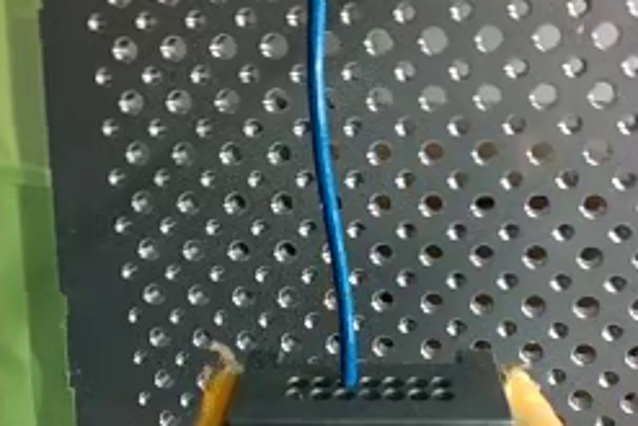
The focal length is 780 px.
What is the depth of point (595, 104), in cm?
27.9
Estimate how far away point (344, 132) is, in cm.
29.8
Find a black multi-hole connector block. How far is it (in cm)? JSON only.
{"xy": [419, 424], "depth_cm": 11.0}
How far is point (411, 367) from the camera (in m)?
0.125
